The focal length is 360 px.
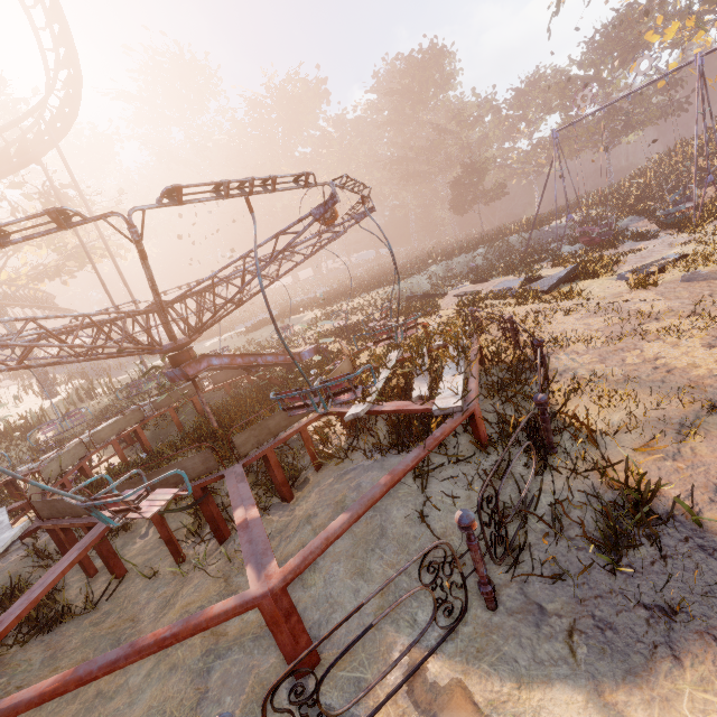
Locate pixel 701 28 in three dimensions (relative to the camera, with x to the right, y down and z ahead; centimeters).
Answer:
(2092, -2010, 2184)

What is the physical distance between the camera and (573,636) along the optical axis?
265 cm

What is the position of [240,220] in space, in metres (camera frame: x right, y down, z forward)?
(-19.36, -22.66, 58.72)

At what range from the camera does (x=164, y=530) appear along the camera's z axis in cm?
518

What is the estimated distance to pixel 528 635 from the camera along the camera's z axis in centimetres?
277

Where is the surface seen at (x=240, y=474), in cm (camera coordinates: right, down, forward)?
(-164, 161, 498)

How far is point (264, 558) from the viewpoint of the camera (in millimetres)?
3227

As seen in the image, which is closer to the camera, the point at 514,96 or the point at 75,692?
the point at 75,692

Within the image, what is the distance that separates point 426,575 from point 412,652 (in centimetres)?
70

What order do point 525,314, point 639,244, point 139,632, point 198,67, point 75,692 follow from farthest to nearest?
point 198,67, point 639,244, point 525,314, point 139,632, point 75,692

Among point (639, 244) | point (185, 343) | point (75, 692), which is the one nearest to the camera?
point (75, 692)

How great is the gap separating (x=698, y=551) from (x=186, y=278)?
2777 inches

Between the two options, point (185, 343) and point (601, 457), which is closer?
point (601, 457)

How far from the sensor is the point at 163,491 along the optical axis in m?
3.72

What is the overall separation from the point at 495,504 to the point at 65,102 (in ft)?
75.7

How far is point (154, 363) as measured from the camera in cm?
2794

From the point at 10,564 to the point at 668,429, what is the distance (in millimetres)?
10843

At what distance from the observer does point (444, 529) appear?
3.99 metres

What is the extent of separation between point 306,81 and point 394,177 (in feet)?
78.1

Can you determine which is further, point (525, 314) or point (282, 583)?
point (525, 314)

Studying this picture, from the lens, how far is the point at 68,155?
45.5 m

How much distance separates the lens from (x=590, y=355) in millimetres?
6215

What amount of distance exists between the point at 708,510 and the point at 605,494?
2.39 feet
